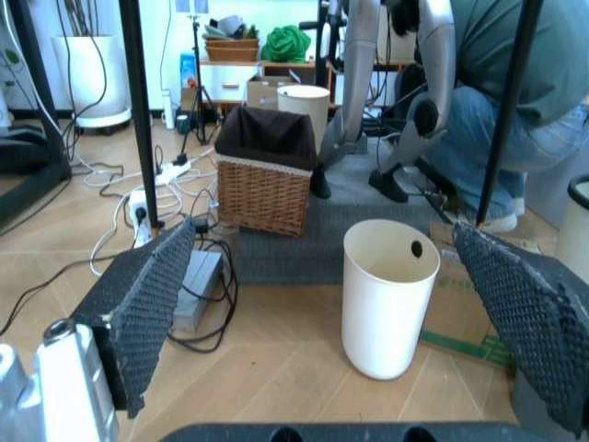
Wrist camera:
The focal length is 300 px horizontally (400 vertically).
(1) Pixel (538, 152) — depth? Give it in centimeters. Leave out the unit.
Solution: 96.8
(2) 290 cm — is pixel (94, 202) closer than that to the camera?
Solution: Yep.
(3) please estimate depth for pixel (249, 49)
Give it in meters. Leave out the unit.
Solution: 2.172
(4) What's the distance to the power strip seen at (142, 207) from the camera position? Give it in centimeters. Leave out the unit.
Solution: 111.4
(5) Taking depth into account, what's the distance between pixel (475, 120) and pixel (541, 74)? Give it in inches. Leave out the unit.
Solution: 9.1
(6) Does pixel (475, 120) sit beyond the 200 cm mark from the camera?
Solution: Nope.
